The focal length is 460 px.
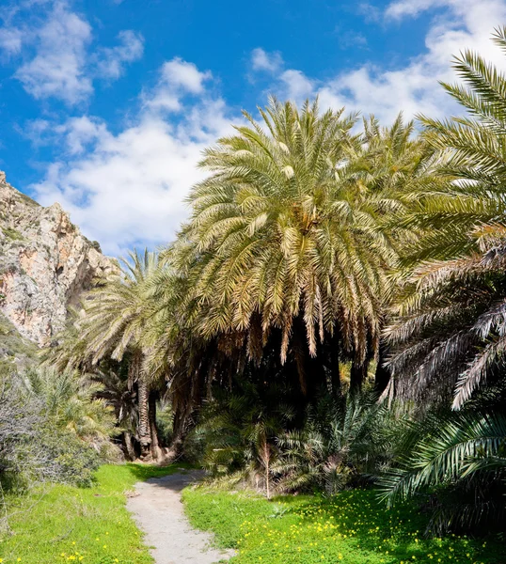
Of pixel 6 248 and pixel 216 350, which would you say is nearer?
pixel 216 350

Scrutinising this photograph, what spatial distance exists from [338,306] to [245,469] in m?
5.25

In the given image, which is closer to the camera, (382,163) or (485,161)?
(485,161)

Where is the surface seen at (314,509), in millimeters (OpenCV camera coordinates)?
(1218, 4490, 9172)

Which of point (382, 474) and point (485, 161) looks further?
point (382, 474)

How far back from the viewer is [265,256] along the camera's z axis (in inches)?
418

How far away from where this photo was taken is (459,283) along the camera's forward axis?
7.18 metres

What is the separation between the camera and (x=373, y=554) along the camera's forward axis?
251 inches

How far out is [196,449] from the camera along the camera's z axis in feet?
66.2

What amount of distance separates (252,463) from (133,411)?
17.5 metres

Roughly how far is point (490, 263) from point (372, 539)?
4.44 meters

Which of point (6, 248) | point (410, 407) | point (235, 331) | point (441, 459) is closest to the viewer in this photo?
point (441, 459)

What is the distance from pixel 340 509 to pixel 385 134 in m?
10.6

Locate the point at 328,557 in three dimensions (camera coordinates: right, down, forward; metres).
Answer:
(1.04, 3.78, 6.35)

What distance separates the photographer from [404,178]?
11906 millimetres

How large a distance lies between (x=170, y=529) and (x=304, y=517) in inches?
107

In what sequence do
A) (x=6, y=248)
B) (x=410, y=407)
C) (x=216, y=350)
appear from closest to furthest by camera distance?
(x=410, y=407) < (x=216, y=350) < (x=6, y=248)

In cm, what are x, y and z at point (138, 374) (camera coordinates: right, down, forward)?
(-568, 461, 2306)

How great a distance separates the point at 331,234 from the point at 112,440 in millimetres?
18543

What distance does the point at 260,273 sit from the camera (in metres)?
10.3

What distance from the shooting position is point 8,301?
44000 mm

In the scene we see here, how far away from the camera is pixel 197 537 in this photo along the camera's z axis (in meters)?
8.60

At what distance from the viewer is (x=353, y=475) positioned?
1095 cm
